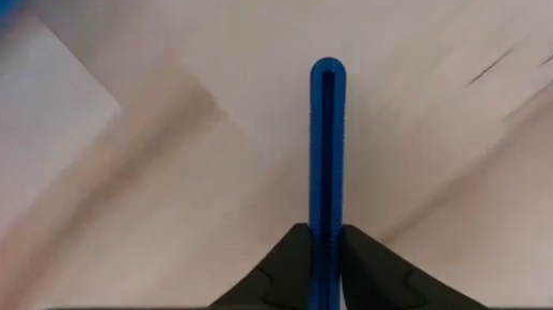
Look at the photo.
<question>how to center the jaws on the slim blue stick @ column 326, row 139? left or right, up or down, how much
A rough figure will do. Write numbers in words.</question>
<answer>left: zero centimetres, up: three centimetres</answer>
